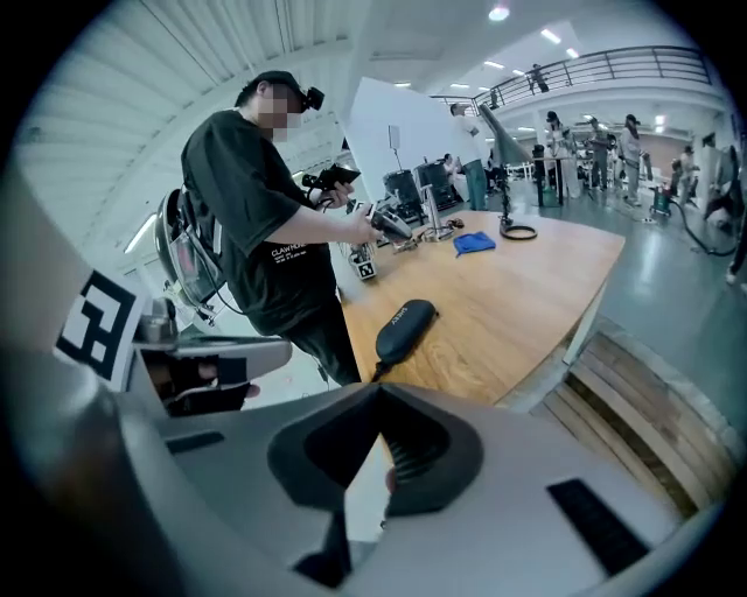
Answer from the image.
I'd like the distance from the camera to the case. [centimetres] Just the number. 33.1
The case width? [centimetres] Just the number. 7.2
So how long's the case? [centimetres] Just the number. 17.1
